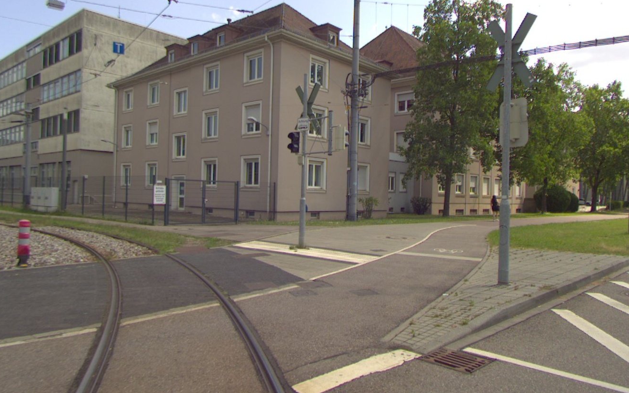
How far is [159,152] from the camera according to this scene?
34021 mm

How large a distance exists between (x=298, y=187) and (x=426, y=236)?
11566 millimetres

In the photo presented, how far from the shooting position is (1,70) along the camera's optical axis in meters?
61.4

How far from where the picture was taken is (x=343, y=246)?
12733mm

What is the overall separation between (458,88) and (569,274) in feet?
79.7

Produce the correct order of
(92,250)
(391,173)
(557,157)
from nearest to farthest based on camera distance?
1. (92,250)
2. (391,173)
3. (557,157)

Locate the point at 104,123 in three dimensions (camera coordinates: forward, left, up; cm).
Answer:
(4535, 2062, 682)

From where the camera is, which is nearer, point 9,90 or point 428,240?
point 428,240

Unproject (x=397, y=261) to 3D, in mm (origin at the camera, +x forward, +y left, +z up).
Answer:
(10258, -1777, -1343)

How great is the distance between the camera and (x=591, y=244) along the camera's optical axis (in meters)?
14.2

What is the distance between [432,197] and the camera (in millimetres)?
42202

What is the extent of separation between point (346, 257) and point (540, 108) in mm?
31469

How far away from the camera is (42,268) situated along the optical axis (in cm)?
827

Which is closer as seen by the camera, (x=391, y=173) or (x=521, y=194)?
(x=391, y=173)

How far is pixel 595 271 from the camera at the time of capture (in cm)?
917

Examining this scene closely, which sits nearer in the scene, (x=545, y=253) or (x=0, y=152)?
(x=545, y=253)

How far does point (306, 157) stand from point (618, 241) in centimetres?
1612

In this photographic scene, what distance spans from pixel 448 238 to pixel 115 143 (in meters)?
31.3

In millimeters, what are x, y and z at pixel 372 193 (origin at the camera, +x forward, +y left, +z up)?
(32464, -3940, 193)

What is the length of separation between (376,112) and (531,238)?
59.9ft

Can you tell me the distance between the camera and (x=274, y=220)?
2455cm

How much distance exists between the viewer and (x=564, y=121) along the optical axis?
1795 inches

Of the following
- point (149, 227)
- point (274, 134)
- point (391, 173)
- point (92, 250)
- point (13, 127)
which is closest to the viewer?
point (92, 250)
